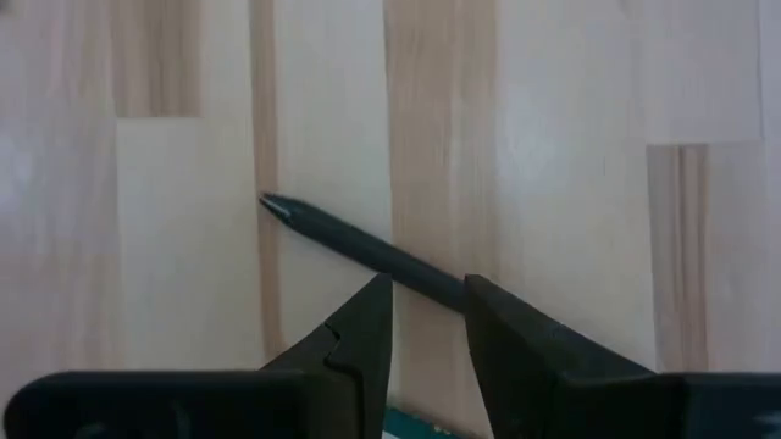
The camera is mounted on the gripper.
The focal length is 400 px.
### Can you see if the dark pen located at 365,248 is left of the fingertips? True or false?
True.

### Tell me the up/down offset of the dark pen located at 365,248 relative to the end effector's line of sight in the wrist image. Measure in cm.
0.4cm up in the wrist view.

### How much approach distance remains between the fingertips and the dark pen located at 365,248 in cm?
2.0cm.

